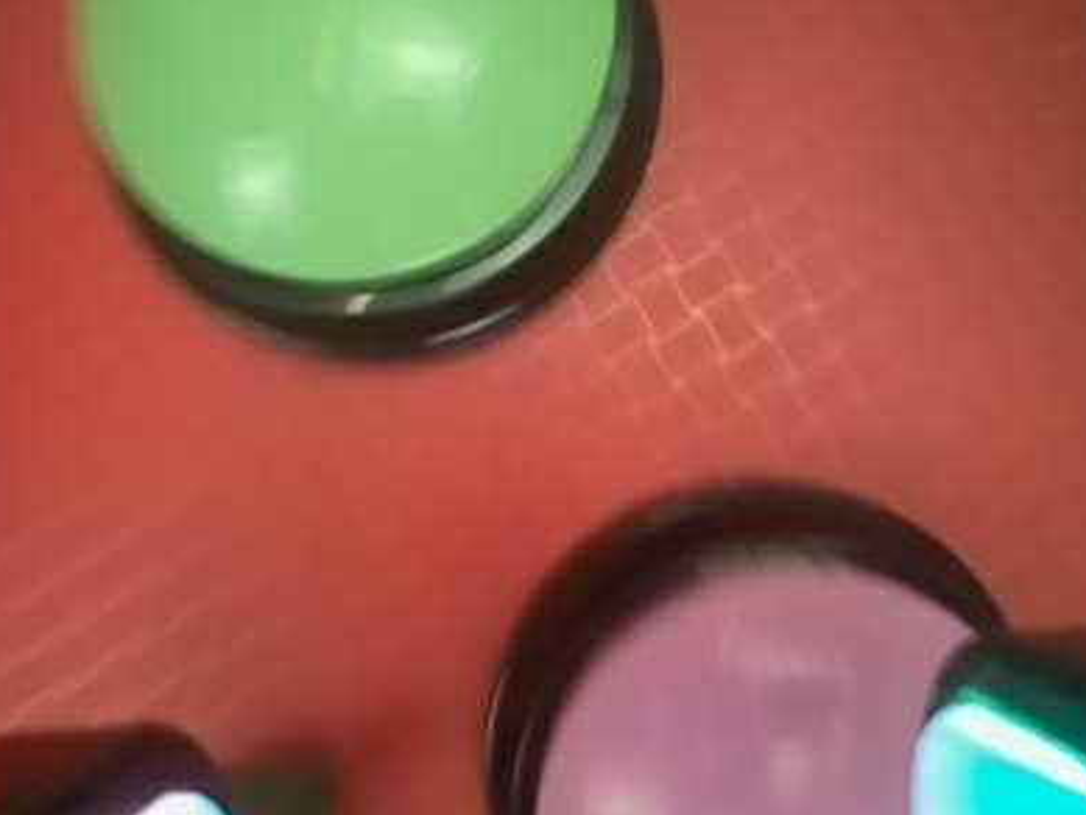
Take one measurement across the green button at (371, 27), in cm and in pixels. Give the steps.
Real size: about 6.9 cm
Edges: (76, 27), (615, 27)
Size in the image = 615 - 76 = 539 px
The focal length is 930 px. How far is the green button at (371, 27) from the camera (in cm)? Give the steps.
Depth = focal length * real size / size in the image = 930 * 6.9 / 539 = 11.9 cm
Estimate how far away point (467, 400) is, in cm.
14.8
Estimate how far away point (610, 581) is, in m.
0.128
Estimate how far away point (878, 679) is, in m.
0.117
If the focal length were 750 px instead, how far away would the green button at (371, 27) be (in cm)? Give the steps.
Depth = focal length * real size / size in the image = 750 * 6.9 / 539 = 9.6 cm
